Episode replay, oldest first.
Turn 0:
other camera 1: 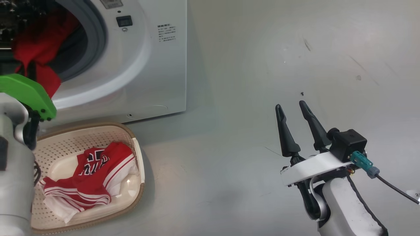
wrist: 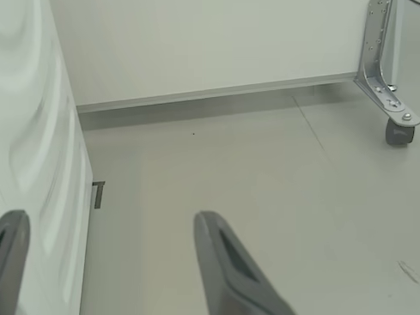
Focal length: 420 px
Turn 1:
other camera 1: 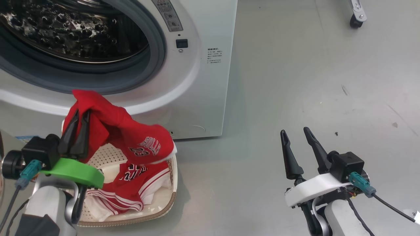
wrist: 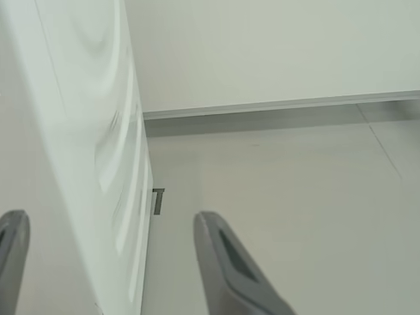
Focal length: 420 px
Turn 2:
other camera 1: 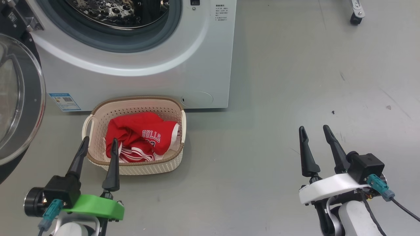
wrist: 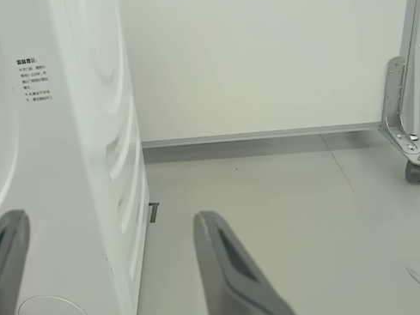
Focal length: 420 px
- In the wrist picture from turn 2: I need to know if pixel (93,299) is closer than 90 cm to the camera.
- Yes
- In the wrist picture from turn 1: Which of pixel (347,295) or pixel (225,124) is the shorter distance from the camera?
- It looks like pixel (347,295) is nearer.
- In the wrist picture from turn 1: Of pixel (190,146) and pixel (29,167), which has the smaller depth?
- Pixel (29,167), by the look of it.
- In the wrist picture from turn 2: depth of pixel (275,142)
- Roughly 131.8 cm from the viewpoint.
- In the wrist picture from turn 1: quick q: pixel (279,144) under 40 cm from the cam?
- No
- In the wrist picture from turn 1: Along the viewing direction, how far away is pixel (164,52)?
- The depth is 92.3 cm.
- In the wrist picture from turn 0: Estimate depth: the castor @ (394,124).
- That's 90.0 cm.
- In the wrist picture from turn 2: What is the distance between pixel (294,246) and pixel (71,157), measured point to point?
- approx 56.0 cm
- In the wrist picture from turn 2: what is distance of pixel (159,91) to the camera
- I'd say 110.8 cm.
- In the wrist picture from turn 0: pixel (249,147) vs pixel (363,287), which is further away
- Pixel (249,147) sits farther back.
